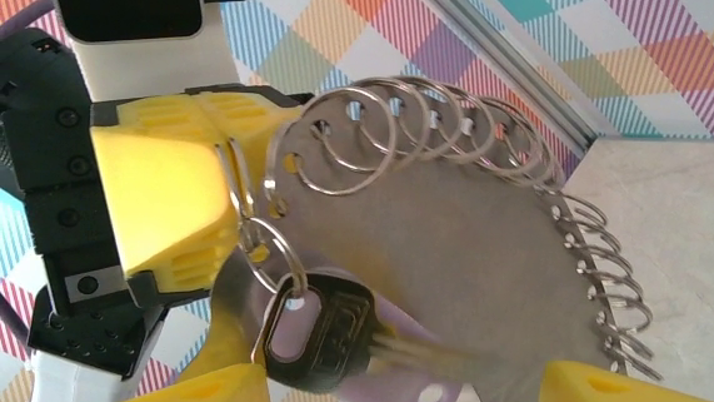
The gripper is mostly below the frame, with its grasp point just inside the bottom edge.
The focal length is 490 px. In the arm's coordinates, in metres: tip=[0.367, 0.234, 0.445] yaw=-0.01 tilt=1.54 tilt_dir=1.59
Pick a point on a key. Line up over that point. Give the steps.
Key: at (319, 333)
Spot straight below the gripper: below the picture
Gap right in the picture ≈ -0.007 m
Gap up in the picture ≈ 0.007 m
Picture right, in the arm's axes = (cos(yaw), sin(yaw)) = (cos(-0.01), sin(-0.01)) = (1.000, -0.010)
Picture up, in the arm's axes = (-sin(yaw), cos(yaw)) = (0.010, 1.000)
Move = gap right × picture right + gap up × picture up = -0.007 × (1.000, -0.010) + 0.007 × (0.010, 1.000) = (-0.007, 0.007) m
Target = tip + move = (0.367, 0.234) + (-0.007, 0.007) = (0.360, 0.241) m
Length of the move = √((-0.007)² + 0.007²) = 0.010 m
Lined up already (within 0.02 m)? 0.010 < 0.02, so yes
